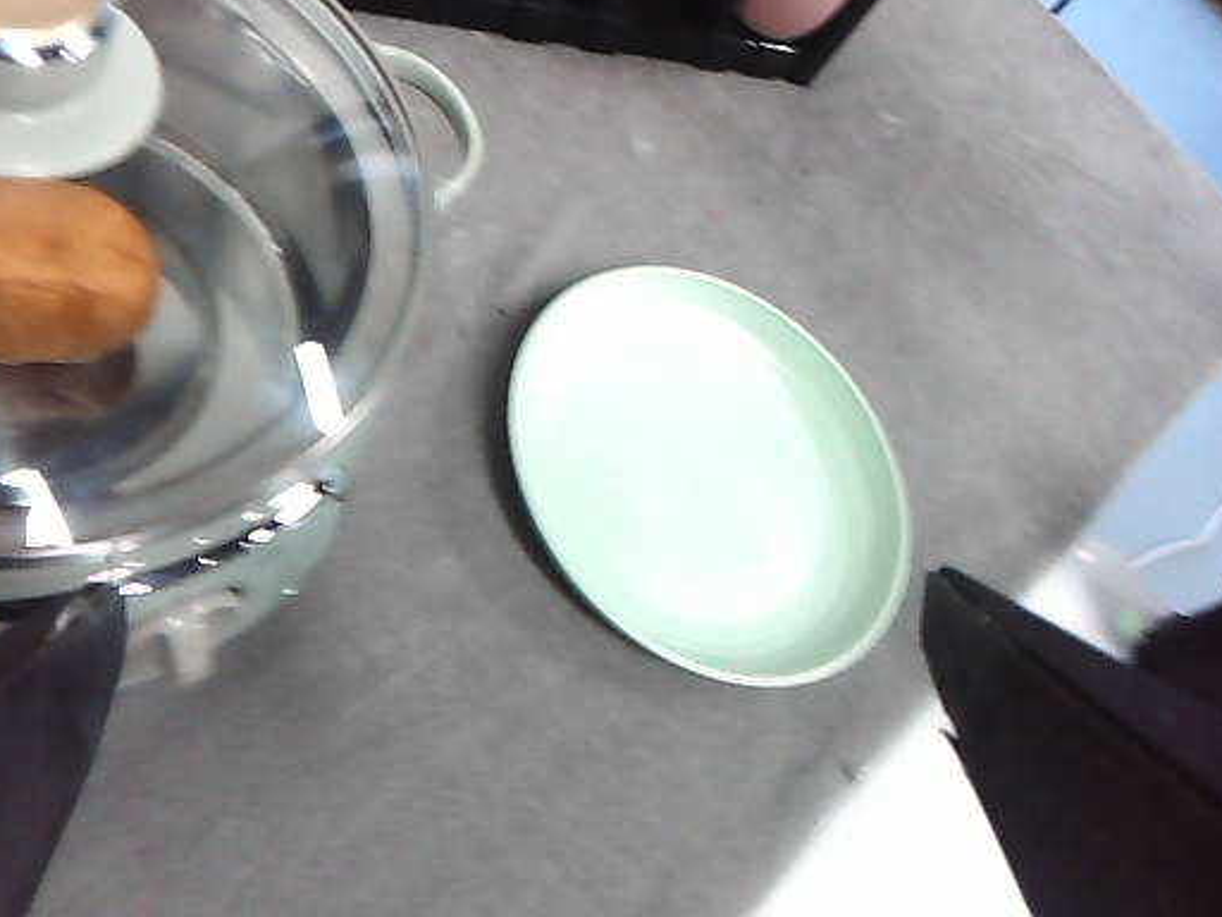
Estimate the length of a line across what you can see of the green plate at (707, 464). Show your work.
Actual size ~ 20.5 cm
Opposite edges: (543, 311), (874, 642)
Size in pixels = sqrt((874 - 543)**2 + (642 - 311)**2) = 468 px
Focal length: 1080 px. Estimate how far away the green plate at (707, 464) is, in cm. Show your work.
Depth = focal length * actual size / size in pixels = 1080 * 20.5 / 468 = 47.3 cm
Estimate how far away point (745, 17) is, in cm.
65.1
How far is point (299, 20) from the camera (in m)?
0.376
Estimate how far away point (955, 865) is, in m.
0.458
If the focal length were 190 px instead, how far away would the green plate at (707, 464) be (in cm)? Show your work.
Depth = focal length * actual size / size in pixels = 190 * 20.5 / 468 = 8.3 cm
